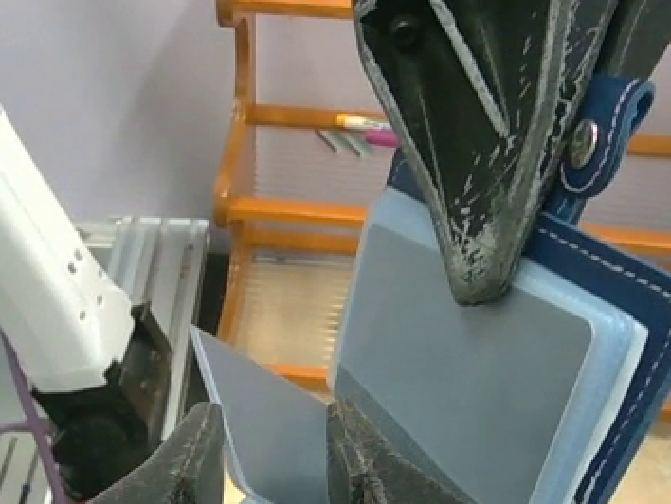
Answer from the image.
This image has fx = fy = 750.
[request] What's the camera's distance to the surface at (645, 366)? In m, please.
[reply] It's 0.131 meters away.
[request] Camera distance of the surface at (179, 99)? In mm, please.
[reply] I'd estimate 668 millimeters.
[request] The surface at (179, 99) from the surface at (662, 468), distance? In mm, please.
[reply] Looks like 505 millimeters.
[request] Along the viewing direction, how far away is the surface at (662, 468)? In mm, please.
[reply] I'd say 583 millimeters.
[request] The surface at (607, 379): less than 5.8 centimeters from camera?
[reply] No
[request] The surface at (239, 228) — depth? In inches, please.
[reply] Depth: 25.4 inches.
